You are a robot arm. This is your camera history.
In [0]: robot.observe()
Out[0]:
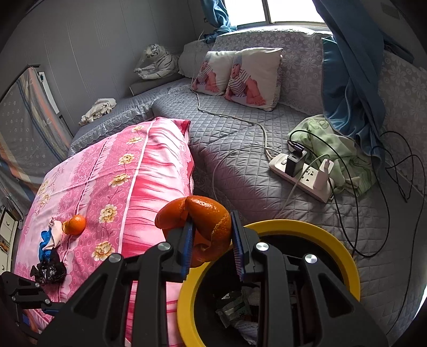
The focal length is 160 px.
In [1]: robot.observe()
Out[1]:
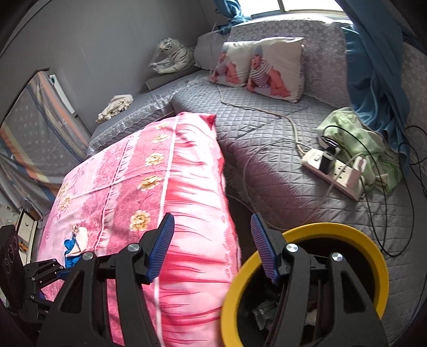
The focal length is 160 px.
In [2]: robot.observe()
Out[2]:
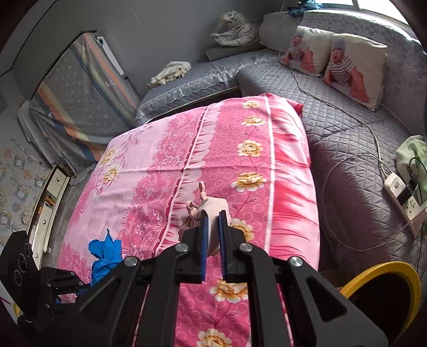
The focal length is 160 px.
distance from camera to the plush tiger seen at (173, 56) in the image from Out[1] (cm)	168
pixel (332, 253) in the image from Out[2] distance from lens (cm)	40
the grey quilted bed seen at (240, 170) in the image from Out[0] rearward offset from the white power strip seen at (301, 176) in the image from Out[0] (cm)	9
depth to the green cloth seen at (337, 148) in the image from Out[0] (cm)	38
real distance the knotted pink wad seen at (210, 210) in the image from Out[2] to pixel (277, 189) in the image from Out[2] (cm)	17
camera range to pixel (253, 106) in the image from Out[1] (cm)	73
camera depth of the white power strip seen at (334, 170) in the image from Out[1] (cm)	35
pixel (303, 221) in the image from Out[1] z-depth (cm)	35
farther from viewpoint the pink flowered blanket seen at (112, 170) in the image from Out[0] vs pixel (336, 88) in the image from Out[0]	pixel (336, 88) in the image from Out[0]
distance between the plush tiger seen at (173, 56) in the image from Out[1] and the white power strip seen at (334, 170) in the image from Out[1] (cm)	217
